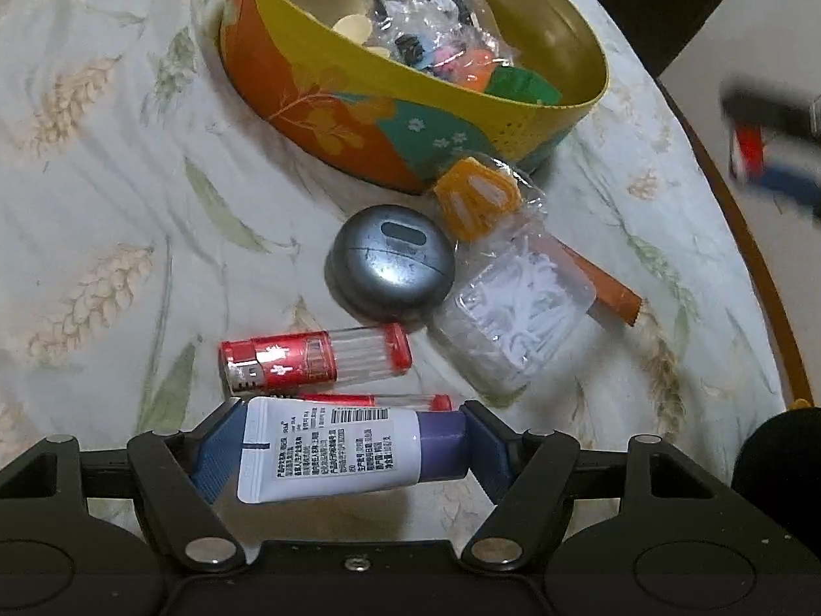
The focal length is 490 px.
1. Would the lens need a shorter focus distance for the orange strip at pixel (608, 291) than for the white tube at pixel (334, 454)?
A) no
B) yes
A
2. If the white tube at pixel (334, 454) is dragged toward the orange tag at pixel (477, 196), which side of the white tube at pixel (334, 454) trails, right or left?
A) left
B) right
A
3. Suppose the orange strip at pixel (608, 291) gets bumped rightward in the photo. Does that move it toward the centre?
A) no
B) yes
A
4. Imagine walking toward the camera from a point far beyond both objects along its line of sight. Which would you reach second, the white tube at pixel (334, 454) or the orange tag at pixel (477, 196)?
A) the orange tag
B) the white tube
B
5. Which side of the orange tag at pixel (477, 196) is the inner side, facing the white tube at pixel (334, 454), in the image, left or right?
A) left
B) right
A
